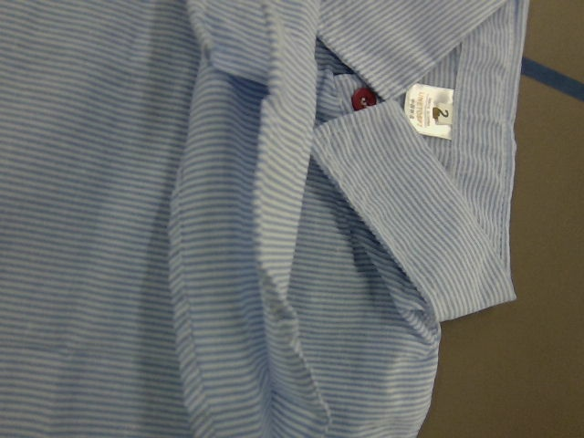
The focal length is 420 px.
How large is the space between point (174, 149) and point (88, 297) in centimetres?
6.4

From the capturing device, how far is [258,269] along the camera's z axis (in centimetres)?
14.7

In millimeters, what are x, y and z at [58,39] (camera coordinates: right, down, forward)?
(-90, -68, 161)

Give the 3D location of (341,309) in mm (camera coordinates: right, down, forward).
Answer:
(20, 39, 177)

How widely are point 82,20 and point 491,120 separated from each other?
7.23 inches

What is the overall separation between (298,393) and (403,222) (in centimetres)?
8.2

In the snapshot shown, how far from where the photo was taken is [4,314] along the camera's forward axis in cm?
14.8

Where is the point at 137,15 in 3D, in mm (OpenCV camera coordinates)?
(-62, -81, 168)

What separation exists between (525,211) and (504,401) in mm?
93

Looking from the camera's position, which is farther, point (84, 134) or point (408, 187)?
point (408, 187)

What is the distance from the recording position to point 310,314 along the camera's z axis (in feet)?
0.570

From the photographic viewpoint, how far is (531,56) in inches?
8.72

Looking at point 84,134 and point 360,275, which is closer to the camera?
point 84,134

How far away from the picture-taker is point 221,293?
152 millimetres

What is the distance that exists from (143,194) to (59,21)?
2.92 inches

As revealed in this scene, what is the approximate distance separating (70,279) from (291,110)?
0.334ft

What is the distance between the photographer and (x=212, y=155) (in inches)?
6.13

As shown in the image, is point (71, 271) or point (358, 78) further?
point (358, 78)

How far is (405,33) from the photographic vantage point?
0.630ft

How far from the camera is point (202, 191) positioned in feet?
0.508

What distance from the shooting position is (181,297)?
154 mm
